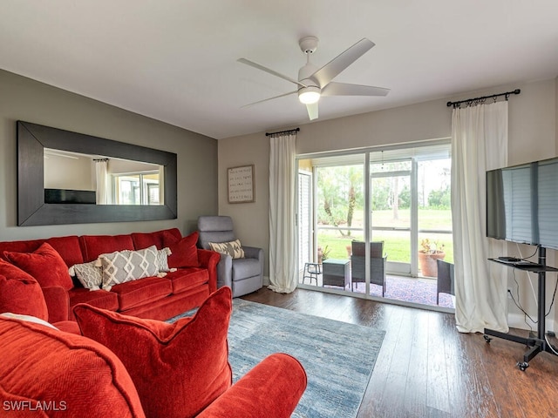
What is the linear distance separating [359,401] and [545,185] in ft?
7.37

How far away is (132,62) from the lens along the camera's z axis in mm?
2432

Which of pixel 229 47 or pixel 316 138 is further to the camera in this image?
pixel 316 138

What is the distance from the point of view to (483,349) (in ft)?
8.14

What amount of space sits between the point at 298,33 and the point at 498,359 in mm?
3159

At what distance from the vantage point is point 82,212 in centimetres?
319

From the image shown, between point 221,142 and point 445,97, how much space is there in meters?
3.65

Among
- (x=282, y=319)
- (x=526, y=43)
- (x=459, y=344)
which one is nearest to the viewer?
(x=526, y=43)

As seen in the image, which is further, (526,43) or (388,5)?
(526,43)

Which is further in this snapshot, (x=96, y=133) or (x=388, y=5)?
(x=96, y=133)

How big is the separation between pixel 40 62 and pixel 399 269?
15.1 ft

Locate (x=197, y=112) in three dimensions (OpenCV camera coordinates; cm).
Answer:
(-114, -134, 374)

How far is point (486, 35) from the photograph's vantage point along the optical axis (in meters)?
2.07

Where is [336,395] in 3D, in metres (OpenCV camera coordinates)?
(0.40, 1.30, 1.87)

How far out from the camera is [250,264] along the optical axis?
409 cm

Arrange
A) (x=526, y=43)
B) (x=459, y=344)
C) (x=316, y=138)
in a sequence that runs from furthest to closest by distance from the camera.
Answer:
1. (x=316, y=138)
2. (x=459, y=344)
3. (x=526, y=43)

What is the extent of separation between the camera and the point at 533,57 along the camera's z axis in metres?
2.37

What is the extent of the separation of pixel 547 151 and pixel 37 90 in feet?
17.4

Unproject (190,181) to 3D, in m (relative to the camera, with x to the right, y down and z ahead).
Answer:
(-1.52, -0.47, 4.61)

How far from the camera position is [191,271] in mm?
3408

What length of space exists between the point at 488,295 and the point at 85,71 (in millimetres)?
4745

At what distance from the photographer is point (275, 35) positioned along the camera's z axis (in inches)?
80.7

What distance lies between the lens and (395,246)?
147 inches
